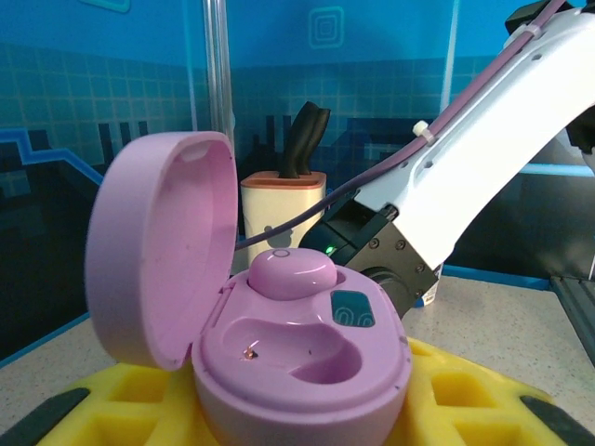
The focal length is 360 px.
deeper of the point at (342, 151) and the point at (547, 165): The point at (342, 151)
farthest of the case at (299, 357) and the point at (525, 119): The point at (525, 119)
the point at (489, 124)/the point at (211, 238) closer to camera: The point at (211, 238)
the point at (506, 172) distance to camera: 22 cm
lens-to-point at (23, 28) distance: 48 cm
dist the case at (299, 357) to the point at (23, 28): 63 cm
